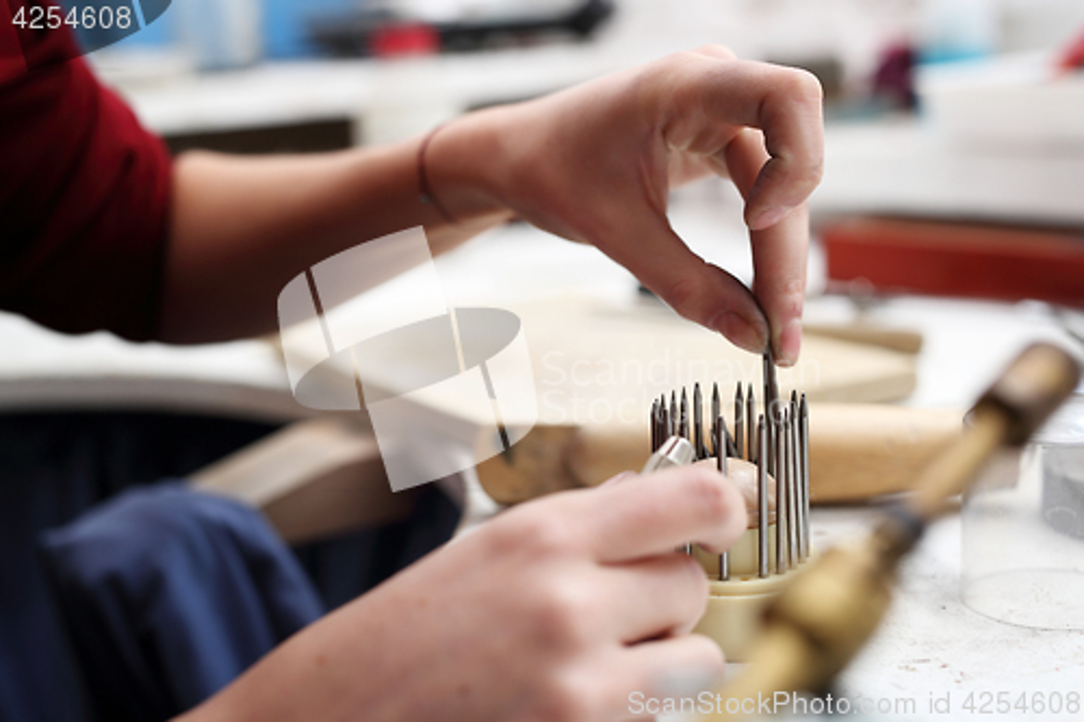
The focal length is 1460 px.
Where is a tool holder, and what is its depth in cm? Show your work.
Pixel: (772, 475)
Edge pixels: (744, 658), (766, 356)
Apparent size = √((766 − 744)² + (658 − 356)²) = 303 px
Actual size ≈ 8.9 cm
Depth = focal length × actual size ÷ apparent size = 1460 × 8.9 ÷ 303 = 42.9 cm
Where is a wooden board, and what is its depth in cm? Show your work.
Pixel: (638, 367)
Edge pixels: (330, 371), (911, 363)
Apparent size = √((911 − 330)² + (371 − 363)²) = 581 px
Actual size ≈ 21.9 cm
Depth = focal length × actual size ÷ apparent size = 1460 × 21.9 ÷ 581 = 55.0 cm
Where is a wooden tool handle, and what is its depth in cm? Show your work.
Pixel: (835, 452)
Edge pixels: (480, 469), (957, 434)
Apparent size = √((957 − 480)² + (469 − 434)²) = 478 px
Actual size ≈ 16.4 cm
Depth = focal length × actual size ÷ apparent size = 1460 × 16.4 ÷ 478 = 50.1 cm
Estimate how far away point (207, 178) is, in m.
0.633
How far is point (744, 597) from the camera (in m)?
0.426
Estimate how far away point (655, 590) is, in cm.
35.6
